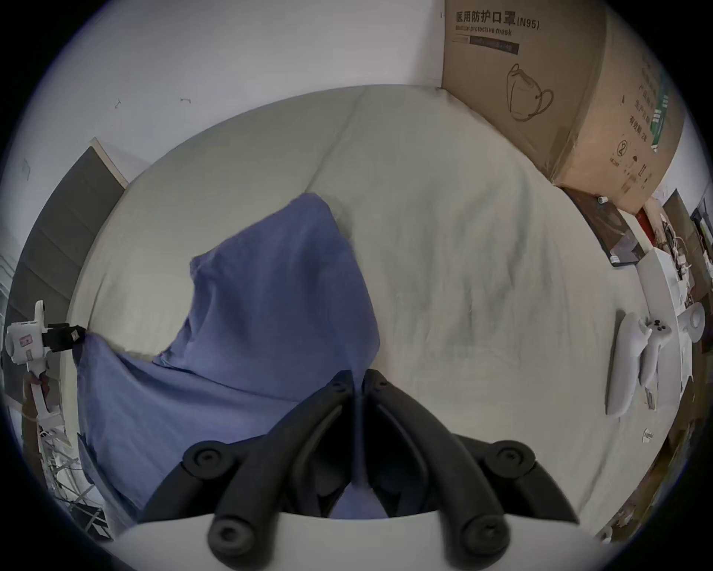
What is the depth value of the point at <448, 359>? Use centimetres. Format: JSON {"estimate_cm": 13.8}
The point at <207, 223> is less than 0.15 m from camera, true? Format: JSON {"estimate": false}
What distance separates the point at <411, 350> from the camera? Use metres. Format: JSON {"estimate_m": 0.143}
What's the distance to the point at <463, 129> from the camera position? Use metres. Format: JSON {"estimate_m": 0.293}
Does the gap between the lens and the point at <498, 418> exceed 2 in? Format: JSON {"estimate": true}
